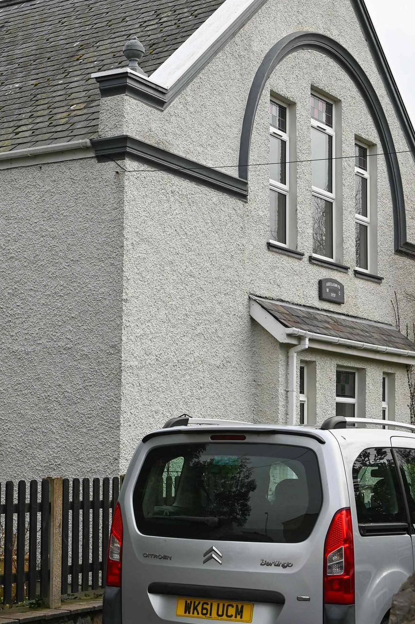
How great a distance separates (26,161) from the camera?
12.6 meters

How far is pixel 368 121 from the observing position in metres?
17.4

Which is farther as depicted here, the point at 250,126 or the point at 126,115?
the point at 250,126

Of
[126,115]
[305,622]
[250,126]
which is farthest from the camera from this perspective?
[250,126]

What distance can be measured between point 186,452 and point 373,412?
9433 millimetres

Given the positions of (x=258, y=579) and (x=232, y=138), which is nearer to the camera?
(x=258, y=579)

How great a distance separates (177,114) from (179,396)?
3.08m

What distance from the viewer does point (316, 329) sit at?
46.6 feet

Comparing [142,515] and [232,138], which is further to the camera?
[232,138]

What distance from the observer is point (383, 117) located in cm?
1762

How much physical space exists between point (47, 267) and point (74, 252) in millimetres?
401

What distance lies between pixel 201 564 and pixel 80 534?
3.35 meters

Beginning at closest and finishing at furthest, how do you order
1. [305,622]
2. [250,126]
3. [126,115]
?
[305,622] → [126,115] → [250,126]

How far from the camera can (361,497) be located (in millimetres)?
6896

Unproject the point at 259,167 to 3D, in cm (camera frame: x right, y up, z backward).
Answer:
(64, 177, -1444)

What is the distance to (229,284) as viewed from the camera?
537 inches

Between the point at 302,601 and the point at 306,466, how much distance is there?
0.78 m

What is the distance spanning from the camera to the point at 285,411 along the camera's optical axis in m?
13.8

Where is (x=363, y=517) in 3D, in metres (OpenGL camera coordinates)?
(0.92, -1.21, -6.84)

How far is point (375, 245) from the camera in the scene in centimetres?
1733

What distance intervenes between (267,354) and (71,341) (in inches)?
114

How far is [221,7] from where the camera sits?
14.0 metres

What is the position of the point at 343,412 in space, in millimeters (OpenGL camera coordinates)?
(1840, -1368, -15847)
